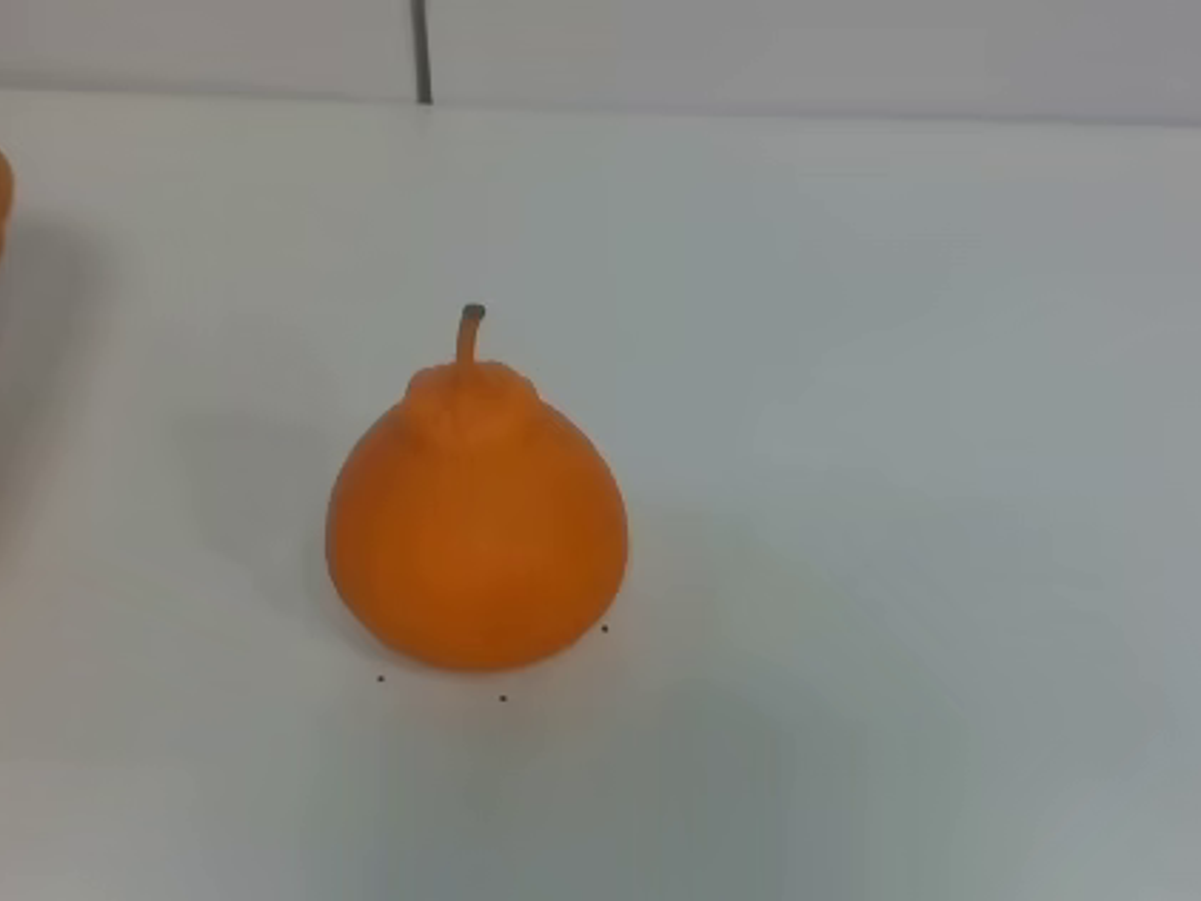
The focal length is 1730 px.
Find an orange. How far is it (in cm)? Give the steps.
Position in the image: (477, 523)
Edge pixels: (382, 417), (567, 645)
Span in the image = sqrt((567 - 382)^2 + (645 - 417)^2) = 294 px
True span ≈ 7.9 cm
Depth = focal length * true span / span in the image = 1730 * 7.9 / 294 = 46.5 cm
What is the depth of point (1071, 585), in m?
0.519
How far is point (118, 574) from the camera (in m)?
0.519
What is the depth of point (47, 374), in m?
0.582
